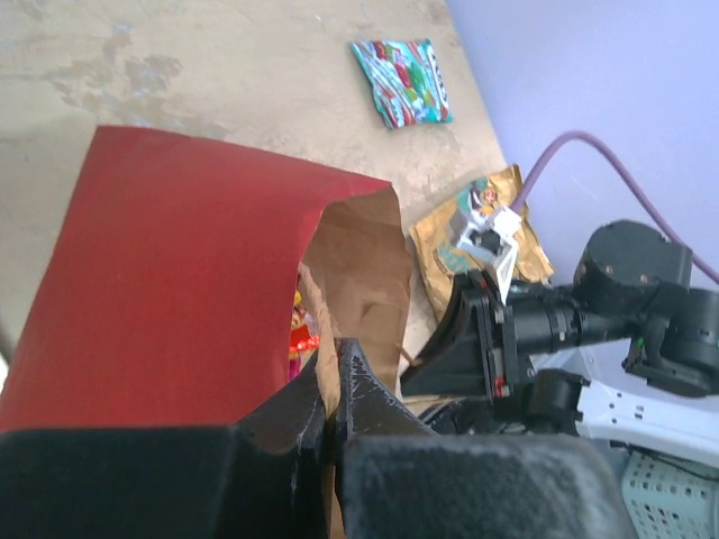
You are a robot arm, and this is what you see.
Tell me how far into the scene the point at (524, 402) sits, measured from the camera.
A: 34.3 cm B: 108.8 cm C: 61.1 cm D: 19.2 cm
C: 61.1 cm
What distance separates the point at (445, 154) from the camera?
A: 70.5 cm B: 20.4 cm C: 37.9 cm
A: 70.5 cm
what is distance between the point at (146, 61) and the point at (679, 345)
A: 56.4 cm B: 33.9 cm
A: 56.4 cm
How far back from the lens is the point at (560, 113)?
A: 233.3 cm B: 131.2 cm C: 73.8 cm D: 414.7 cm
C: 73.8 cm
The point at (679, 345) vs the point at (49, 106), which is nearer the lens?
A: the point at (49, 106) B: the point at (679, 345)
B: the point at (679, 345)
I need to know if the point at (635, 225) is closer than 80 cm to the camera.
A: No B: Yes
B: Yes
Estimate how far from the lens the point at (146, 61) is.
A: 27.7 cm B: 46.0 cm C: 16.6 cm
B: 46.0 cm
